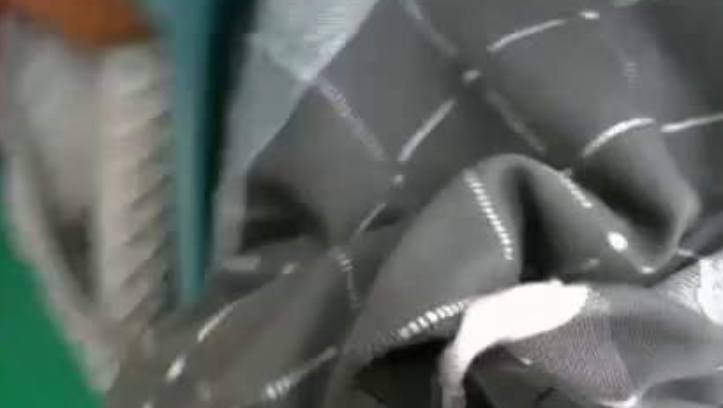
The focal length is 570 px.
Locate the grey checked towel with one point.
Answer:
(517, 186)

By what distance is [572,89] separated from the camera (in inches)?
4.32

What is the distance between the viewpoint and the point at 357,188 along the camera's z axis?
0.11 m

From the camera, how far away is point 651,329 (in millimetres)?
94

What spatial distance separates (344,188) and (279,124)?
0.02 m

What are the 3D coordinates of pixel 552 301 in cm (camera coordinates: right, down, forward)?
(3.0, 1.5, 8.8)

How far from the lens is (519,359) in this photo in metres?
0.08

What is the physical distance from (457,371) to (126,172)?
0.08 metres

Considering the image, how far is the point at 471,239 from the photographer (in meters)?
0.09

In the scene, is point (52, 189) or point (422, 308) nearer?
point (422, 308)

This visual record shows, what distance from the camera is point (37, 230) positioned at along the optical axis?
5.16 inches

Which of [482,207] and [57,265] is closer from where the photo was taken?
[482,207]

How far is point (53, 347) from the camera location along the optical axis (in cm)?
17.3

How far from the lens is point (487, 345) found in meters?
0.08

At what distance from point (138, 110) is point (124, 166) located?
0.01 metres

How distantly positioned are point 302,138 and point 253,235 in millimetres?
22

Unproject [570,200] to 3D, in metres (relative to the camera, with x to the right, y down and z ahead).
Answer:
(0.037, -0.001, 0.100)
